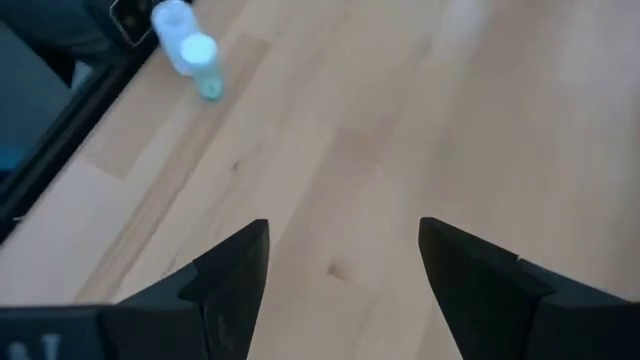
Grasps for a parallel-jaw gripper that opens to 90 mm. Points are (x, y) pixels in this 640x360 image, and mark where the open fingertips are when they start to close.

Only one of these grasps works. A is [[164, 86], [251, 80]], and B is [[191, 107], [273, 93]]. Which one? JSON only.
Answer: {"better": "A", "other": "misses"}

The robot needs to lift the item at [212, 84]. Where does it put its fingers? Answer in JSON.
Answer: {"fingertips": [[179, 80], [234, 63]]}

